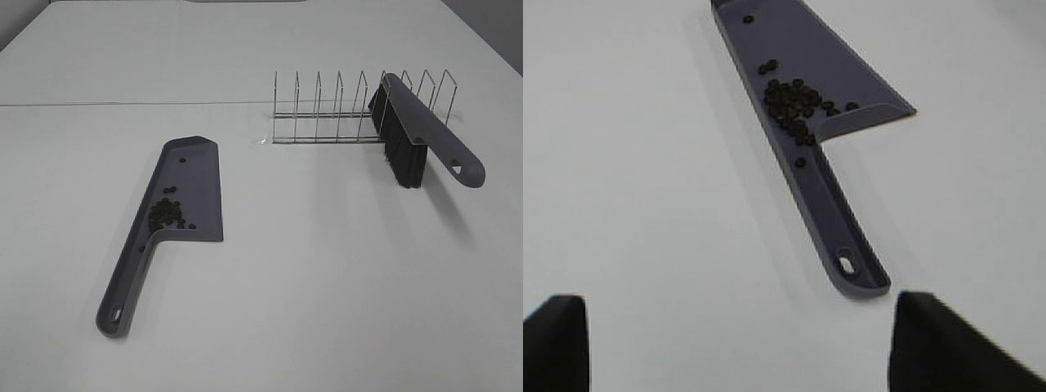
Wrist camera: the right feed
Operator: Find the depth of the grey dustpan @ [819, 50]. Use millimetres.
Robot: It's about 565 mm away.
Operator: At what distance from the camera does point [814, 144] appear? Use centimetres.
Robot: That's 49.5 cm.
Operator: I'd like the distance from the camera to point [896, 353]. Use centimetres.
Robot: The camera is 11.9 cm from point [896, 353].
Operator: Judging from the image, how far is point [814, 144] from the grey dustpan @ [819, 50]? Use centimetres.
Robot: Straight line: 11.2 cm.
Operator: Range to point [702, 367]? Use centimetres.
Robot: About 38.9 cm.
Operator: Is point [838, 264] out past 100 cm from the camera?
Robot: No.
